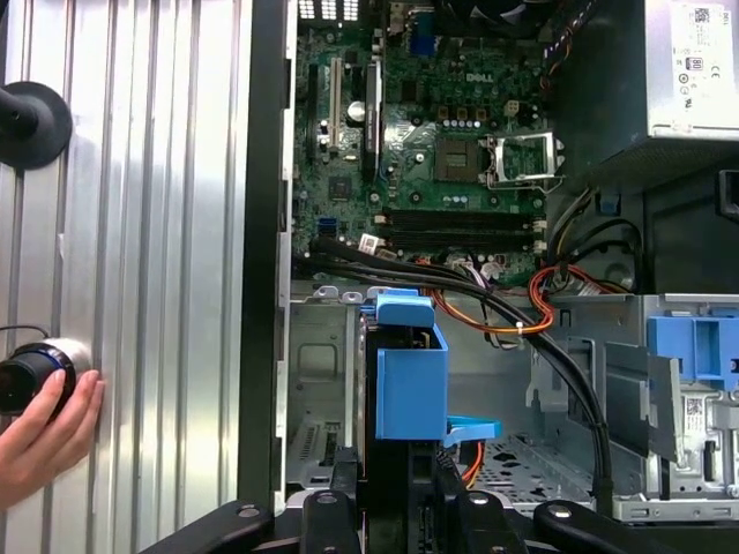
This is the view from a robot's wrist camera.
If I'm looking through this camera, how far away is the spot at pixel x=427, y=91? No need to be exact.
44 cm.
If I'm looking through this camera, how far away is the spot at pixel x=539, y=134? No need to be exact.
42 cm.
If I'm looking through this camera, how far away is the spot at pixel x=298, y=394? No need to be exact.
43 cm.
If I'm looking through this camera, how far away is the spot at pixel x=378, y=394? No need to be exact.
12 cm.
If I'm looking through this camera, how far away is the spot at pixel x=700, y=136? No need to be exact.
30 cm.
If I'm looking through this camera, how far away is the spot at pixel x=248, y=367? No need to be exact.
26 cm.
